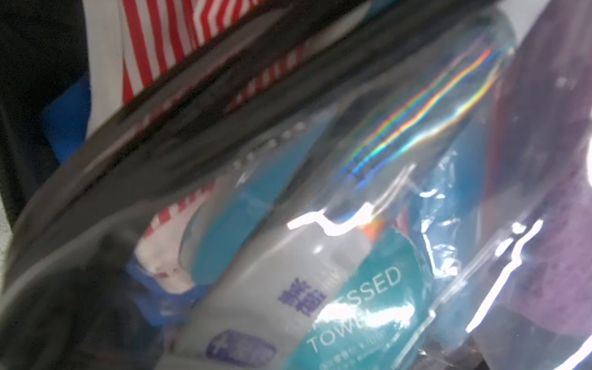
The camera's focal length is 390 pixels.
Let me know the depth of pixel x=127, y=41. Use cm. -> 15.9 cm
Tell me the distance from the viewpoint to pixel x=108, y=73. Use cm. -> 15.7 cm
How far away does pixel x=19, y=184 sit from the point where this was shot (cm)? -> 12.5 cm
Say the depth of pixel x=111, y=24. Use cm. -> 15.8 cm
